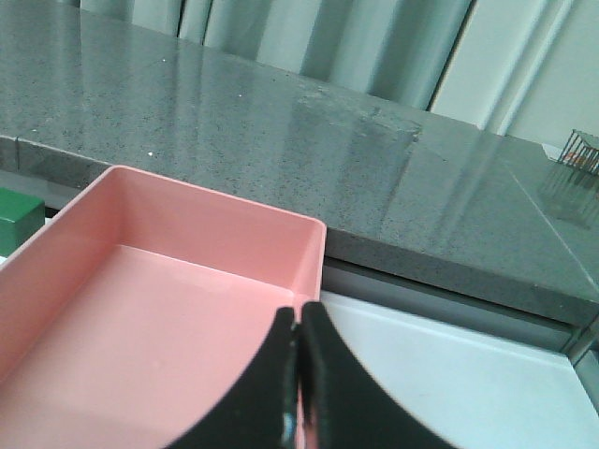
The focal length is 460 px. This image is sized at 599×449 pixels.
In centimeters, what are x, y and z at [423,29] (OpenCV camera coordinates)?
(28.4, -41.3, 103.9)

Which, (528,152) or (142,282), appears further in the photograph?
(528,152)

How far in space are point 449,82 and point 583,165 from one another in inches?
13.23

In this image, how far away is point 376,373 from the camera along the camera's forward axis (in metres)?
0.483

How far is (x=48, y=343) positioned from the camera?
403mm

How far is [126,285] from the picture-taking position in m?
0.486

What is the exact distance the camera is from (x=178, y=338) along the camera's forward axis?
1.466ft

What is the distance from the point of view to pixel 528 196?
77.8 cm

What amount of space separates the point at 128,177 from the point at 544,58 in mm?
922

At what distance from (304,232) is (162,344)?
0.610 feet

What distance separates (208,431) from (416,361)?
1.608ft

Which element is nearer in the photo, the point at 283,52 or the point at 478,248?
the point at 478,248

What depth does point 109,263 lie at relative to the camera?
0.508 m

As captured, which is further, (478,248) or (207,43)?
(207,43)

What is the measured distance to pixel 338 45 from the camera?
1.085 meters

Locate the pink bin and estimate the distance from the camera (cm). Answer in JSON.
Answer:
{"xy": [224, 220], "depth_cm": 51.3}

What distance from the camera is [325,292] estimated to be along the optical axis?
0.573 metres

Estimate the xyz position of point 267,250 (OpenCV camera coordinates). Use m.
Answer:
(-0.034, 0.042, 0.528)
